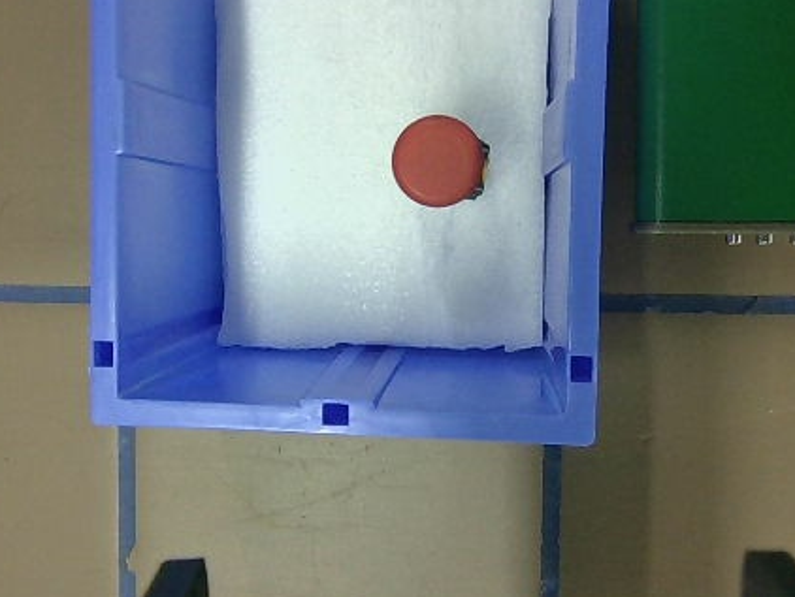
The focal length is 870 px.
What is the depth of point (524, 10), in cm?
43.1
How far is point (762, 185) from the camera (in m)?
0.39
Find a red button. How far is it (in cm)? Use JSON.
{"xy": [439, 157], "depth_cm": 36.2}
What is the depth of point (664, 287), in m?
0.46
